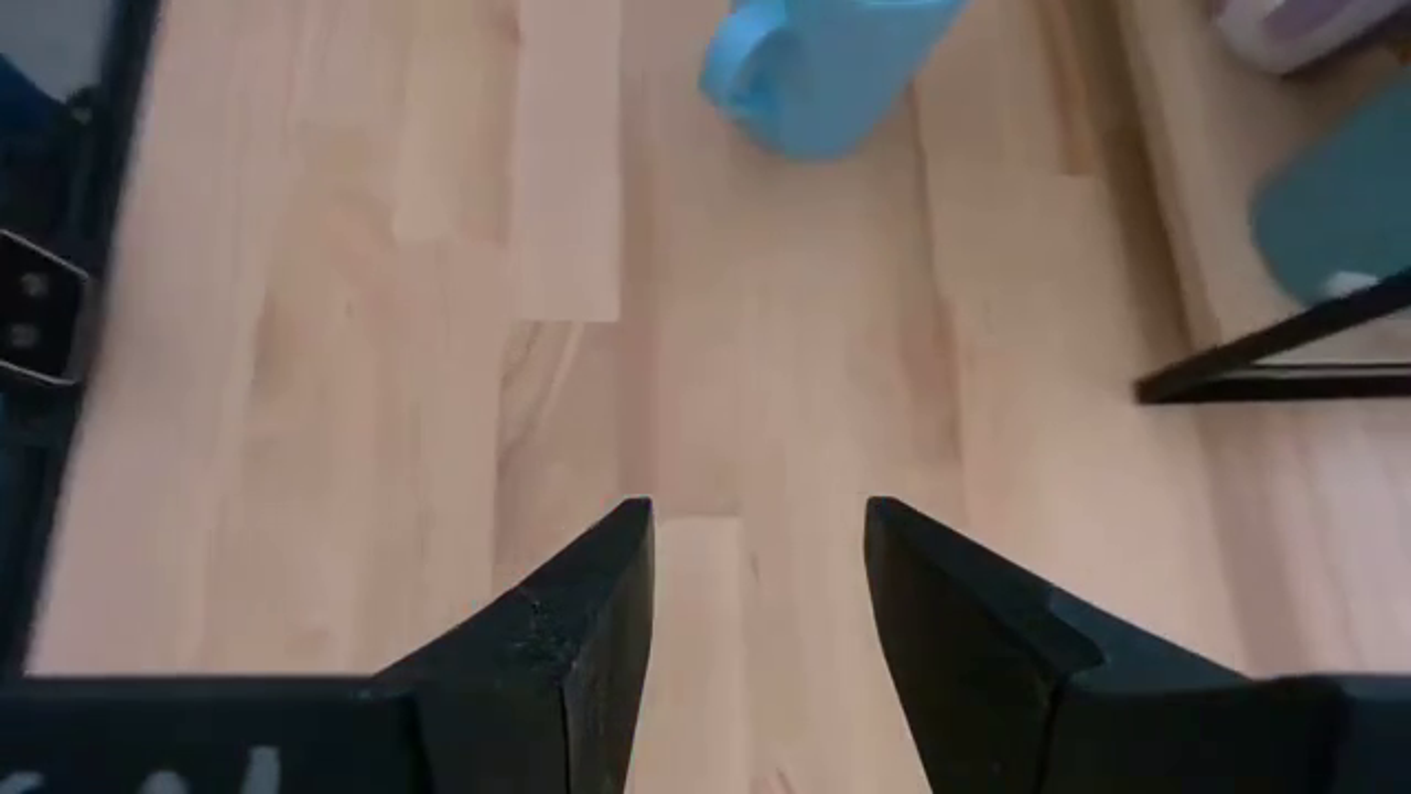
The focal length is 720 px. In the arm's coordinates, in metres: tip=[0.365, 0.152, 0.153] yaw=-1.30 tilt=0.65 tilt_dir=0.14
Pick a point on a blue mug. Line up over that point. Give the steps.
Blue mug: pixel (816, 62)
Spot straight below the gripper: (687, 579)
Offset right in the picture ≈ 0.041 m
Offset up in the picture ≈ 0.181 m
Picture right, in the arm's axes = (cos(yaw), sin(yaw)) = (cos(-1.30), sin(-1.30)) = (0.267, -0.964)
Picture up, in the arm's axes = (-sin(yaw), cos(yaw)) = (0.964, 0.267)
Move = offset right * picture right + offset up * picture up = 0.041 * (0.267, -0.964) + 0.181 * (0.964, 0.267) = (0.185, 0.009) m
Target = tip + move = (0.365, 0.152) + (0.185, 0.009) = (0.550, 0.161) m
Length of the move = sqrt(0.185^2 + 0.009^2) = 0.185 m
Lined up before moving (within 0.02 m)? 0.185 >= 0.02, so no
